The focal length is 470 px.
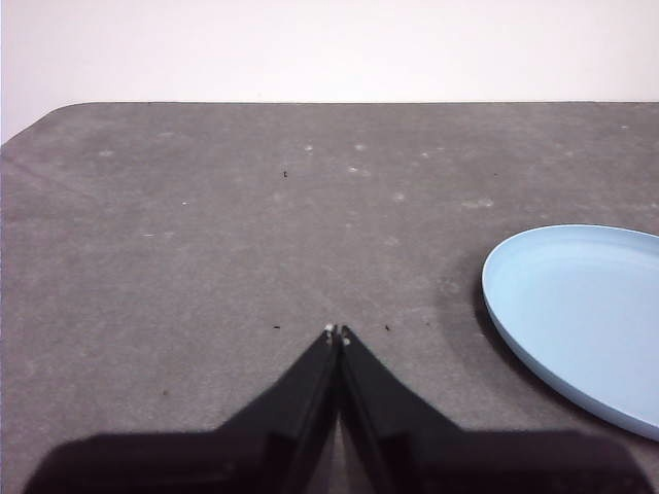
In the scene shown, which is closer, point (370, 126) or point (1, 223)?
point (1, 223)

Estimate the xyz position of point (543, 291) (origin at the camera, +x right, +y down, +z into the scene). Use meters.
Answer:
(0.147, 0.031, 0.334)

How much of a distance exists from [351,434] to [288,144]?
0.523m

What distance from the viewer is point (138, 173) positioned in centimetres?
50.2

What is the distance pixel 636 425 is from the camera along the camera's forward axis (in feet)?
0.766

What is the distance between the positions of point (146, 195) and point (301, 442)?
432 mm

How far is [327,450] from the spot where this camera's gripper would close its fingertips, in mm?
31

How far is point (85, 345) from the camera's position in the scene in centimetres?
28.7

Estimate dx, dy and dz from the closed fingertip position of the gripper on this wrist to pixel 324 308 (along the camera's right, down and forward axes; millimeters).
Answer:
(-9, 15, 190)

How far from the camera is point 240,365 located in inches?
10.88

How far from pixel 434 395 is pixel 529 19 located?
667 mm

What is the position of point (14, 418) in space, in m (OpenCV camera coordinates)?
(-0.167, 0.089, 0.242)

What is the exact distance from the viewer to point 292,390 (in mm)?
92

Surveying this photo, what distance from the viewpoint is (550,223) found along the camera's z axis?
0.435 metres

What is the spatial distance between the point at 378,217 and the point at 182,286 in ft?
0.616

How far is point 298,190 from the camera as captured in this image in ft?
1.572

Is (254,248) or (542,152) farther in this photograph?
(542,152)

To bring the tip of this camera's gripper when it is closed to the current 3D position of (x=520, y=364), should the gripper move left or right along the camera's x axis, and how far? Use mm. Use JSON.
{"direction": "right", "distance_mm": 111}

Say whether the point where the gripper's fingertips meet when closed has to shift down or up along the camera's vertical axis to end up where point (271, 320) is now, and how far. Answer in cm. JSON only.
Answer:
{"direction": "down", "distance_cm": 2.2}

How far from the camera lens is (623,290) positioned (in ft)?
1.119

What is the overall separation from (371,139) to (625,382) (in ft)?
1.396

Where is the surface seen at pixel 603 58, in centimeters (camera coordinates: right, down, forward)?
(42.9, -30.5, 75.5)

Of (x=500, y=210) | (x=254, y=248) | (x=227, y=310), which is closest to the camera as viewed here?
(x=227, y=310)

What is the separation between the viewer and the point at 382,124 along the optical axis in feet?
2.192

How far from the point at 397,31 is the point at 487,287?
1.730 feet

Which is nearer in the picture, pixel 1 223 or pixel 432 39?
pixel 1 223

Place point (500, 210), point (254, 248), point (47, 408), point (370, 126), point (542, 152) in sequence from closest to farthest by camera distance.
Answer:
point (47, 408) → point (254, 248) → point (500, 210) → point (542, 152) → point (370, 126)
